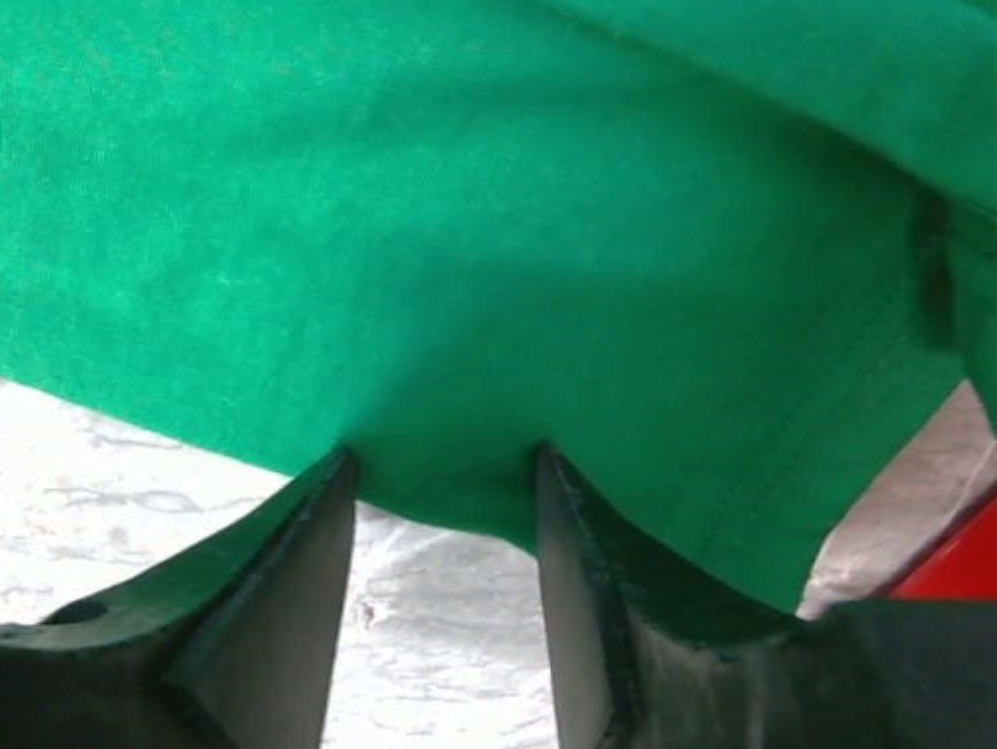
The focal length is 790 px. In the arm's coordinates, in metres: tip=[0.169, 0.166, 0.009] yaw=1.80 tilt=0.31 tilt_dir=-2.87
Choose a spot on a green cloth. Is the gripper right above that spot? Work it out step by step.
Green cloth: pixel (675, 187)
Spot straight below the gripper: (443, 466)
Error right in the image ≈ 0.037 m
Error up in the image ≈ 0.054 m
Image right, in the arm's axes = (cos(yaw), sin(yaw)) = (cos(1.80), sin(1.80)) = (-0.227, 0.974)
Image up, in the arm's axes = (-sin(yaw), cos(yaw)) = (-0.974, -0.227)
Move = error right × image right + error up × image up = 0.037 × (-0.227, 0.974) + 0.054 × (-0.974, -0.227) = (-0.061, 0.024) m
Target = tip + move = (0.169, 0.166) + (-0.061, 0.024) = (0.108, 0.190) m
Length of the move = √((-0.061)² + 0.024²) = 0.066 m
Lined up (within 0.02 m)? 0.066 ≥ 0.02, so no
